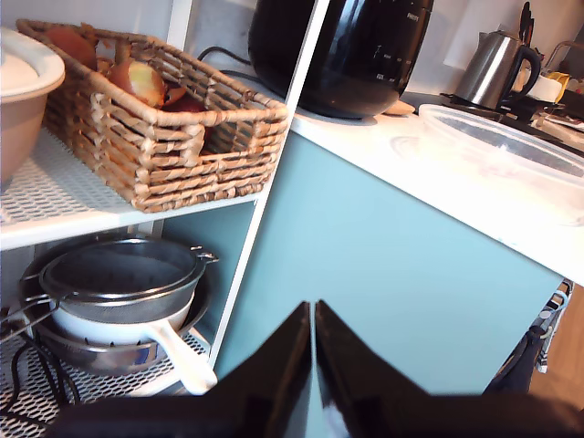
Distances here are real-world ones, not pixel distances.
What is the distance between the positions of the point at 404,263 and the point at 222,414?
1.611 feet

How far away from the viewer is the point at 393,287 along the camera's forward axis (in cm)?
54.4

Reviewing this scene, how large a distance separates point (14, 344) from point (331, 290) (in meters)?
0.466

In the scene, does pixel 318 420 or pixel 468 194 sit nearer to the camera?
pixel 468 194

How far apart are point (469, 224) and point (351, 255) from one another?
0.561ft

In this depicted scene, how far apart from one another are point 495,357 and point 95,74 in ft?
1.722

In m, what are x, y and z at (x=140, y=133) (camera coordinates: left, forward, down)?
(0.148, 0.378, -0.085)

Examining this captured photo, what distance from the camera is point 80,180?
438mm

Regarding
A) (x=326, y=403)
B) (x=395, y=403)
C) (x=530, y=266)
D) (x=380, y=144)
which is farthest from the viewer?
(x=380, y=144)

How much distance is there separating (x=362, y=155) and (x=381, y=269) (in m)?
0.153

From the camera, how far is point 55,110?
474 mm

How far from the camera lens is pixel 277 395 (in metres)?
0.079

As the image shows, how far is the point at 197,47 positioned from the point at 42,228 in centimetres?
46.8

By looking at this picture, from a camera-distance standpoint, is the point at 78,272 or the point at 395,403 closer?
the point at 395,403

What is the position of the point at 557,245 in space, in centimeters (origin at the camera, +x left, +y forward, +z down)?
(-25.9, 42.2, 1.9)

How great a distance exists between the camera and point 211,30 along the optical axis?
2.336 feet

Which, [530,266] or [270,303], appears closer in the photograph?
[530,266]

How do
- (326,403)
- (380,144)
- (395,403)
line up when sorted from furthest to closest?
1. (380,144)
2. (326,403)
3. (395,403)

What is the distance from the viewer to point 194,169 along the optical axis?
428mm

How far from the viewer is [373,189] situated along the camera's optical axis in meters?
0.529

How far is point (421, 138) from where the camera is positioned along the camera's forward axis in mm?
689

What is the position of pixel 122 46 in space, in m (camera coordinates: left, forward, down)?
(0.256, 0.592, -0.259)

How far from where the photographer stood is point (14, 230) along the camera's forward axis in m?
0.344
